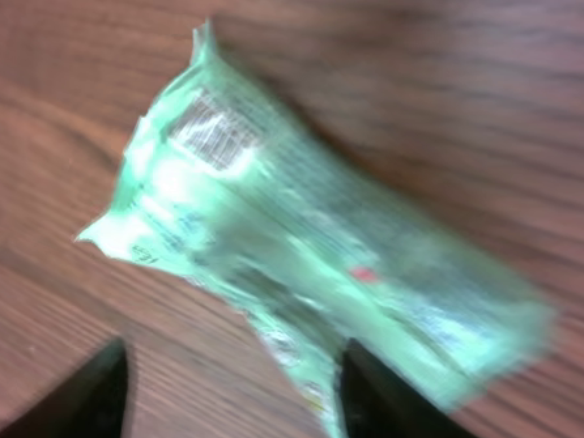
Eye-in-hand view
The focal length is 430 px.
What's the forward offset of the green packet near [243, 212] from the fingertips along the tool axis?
~3.8 centimetres.
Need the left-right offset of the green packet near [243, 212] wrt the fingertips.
Right: 0.3 centimetres.
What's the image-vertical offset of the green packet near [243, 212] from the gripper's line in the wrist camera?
Up: 1.9 centimetres.
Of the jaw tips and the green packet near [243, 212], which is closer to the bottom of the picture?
The jaw tips.
